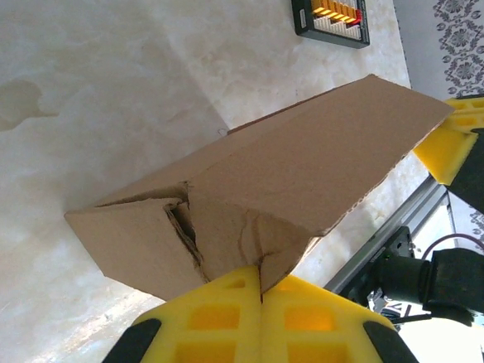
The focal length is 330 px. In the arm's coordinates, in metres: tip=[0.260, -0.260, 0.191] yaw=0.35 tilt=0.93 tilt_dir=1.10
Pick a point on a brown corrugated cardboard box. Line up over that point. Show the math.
Brown corrugated cardboard box: pixel (251, 199)
Spot straight below the gripper: (184, 266)
Gap right in the picture: about -0.008 m (measured parallel to the ground, though from here the point appears right of the landing spot)
Gap up in the picture: about 0.025 m
Picture right, in the arm's axes = (cos(yaw), sin(yaw)) = (cos(0.35), sin(0.35)) = (0.939, 0.343)
Picture up, in the arm's axes = (-sin(yaw), cos(yaw)) = (-0.343, 0.939)
Move = gap right * picture right + gap up * picture up = -0.008 * (0.939, 0.343) + 0.025 * (-0.343, 0.939) = (-0.016, 0.021) m
Goal = tip + move = (0.260, -0.260) + (-0.016, 0.021) = (0.244, -0.239) m
Distance to move = sqrt((-0.016)^2 + 0.021^2) = 0.026 m
Lined up already (within 0.02 m)? 0.026 >= 0.02, so no
